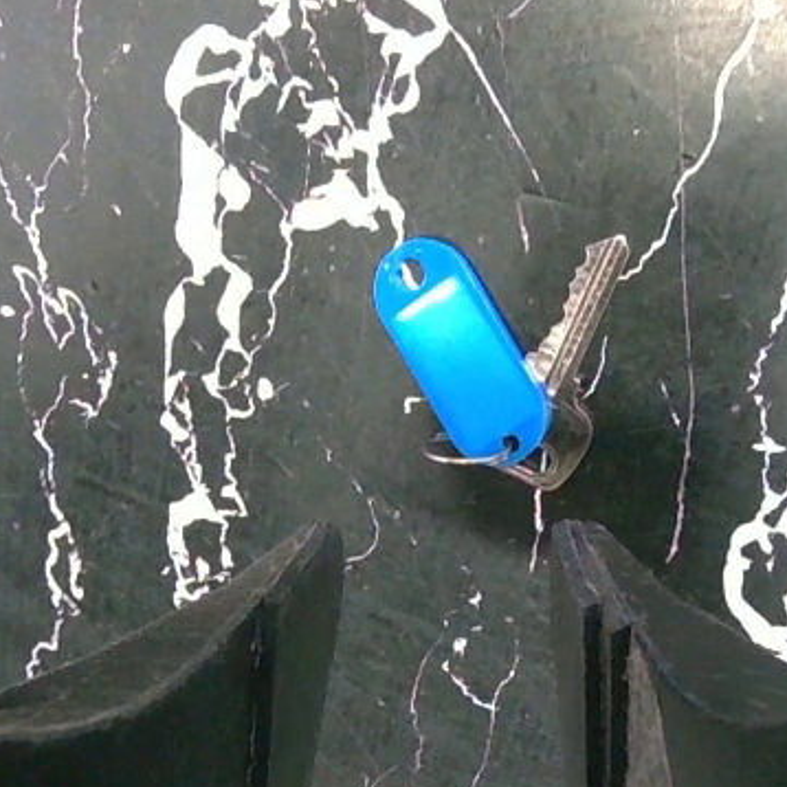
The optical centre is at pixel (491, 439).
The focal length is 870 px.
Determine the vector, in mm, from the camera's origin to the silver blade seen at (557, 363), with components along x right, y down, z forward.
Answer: (13, -15, 169)
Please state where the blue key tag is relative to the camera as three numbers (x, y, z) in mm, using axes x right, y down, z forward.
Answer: (-8, -21, 170)
